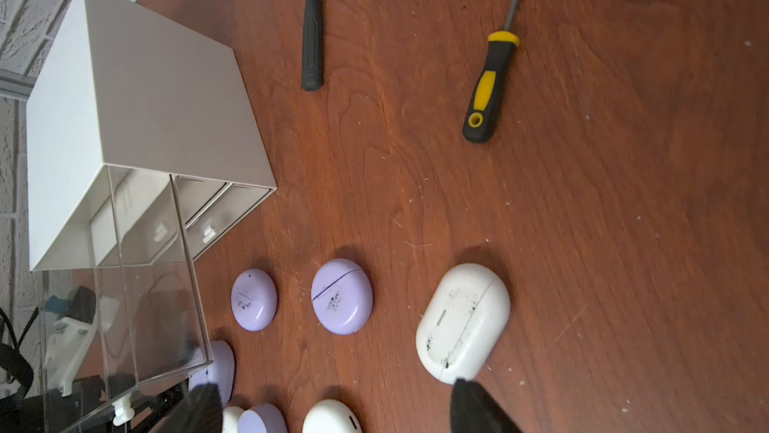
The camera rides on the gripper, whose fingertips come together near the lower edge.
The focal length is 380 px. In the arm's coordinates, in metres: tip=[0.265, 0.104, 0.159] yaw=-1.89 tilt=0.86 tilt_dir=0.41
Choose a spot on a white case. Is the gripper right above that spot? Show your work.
White case: pixel (461, 321)
Spot straight below the gripper: (494, 324)
Gap right in the image ≈ -0.016 m
Gap up in the image ≈ 0.000 m
Image right, in the arm's axes = (cos(yaw), sin(yaw)) = (cos(-1.89), sin(-1.89)) = (-0.314, -0.949)
Image up, in the arm's axes = (-sin(yaw), cos(yaw)) = (0.949, -0.314)
Move = gap right * image right + gap up * image up = -0.016 * (-0.314, -0.949) + 0.000 * (0.949, -0.314) = (0.005, 0.015) m
New position = tip + move = (0.265, 0.104) + (0.005, 0.015) = (0.270, 0.119) m
Length of the move = sqrt(0.005^2 + 0.015^2) = 0.016 m
Lined up (within 0.02 m)? 0.016 < 0.02, so yes
